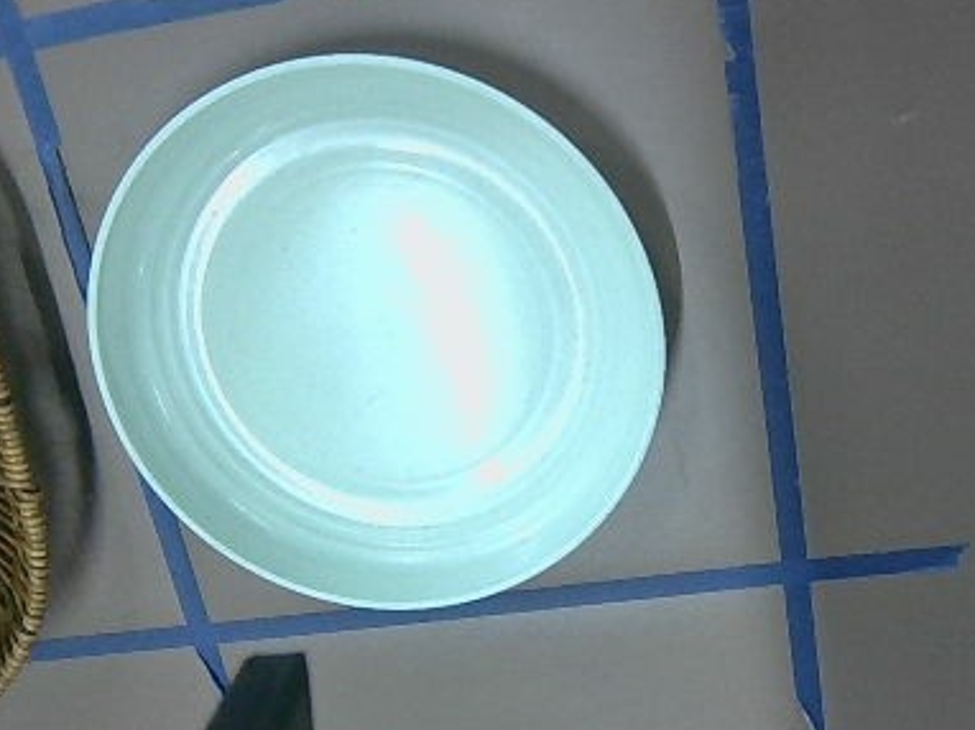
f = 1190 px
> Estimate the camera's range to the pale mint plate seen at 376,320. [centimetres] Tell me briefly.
Somewhere near 41.8 centimeters.
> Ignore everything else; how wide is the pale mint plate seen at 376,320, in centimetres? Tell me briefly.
About 19.5 centimeters.
